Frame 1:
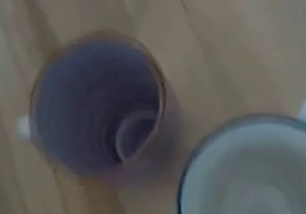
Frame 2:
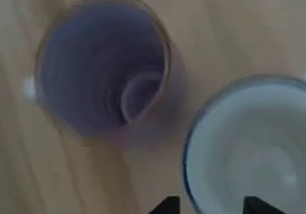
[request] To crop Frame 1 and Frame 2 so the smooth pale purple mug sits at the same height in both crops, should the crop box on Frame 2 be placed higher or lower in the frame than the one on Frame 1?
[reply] higher
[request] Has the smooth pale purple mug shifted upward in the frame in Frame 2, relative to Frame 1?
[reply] yes
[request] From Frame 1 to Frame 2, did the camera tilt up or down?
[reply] down
